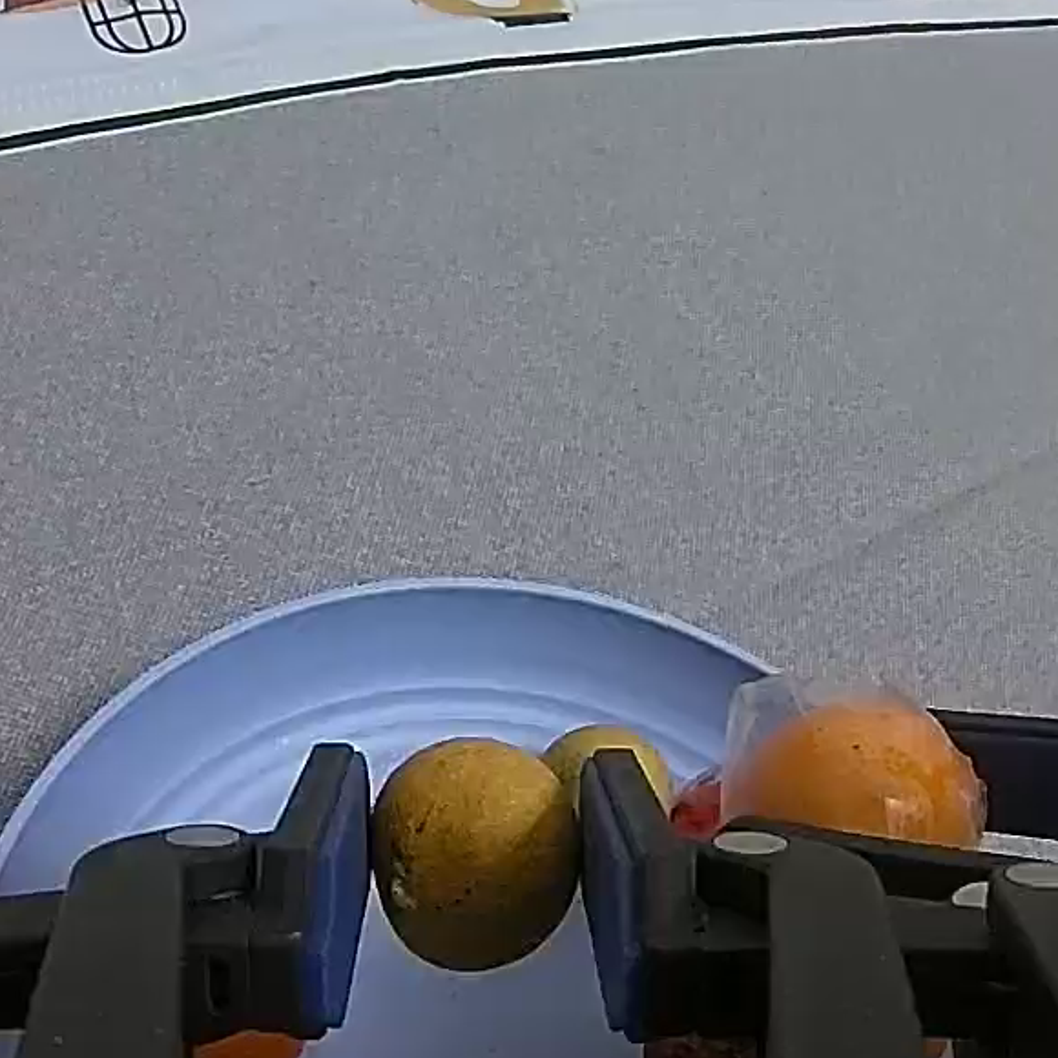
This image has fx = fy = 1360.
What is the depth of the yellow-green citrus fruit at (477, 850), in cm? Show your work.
Physical size ≈ 2.5 cm
Edge pixels: (477, 739), (477, 973)
Apparent size = 973 - 739 = 234 px
Distance = focal length × physical size / apparent size = 1360 × 2.5 / 234 = 14.5 cm
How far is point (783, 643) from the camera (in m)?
0.317
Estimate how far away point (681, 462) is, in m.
0.348
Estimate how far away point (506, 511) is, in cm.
32.0
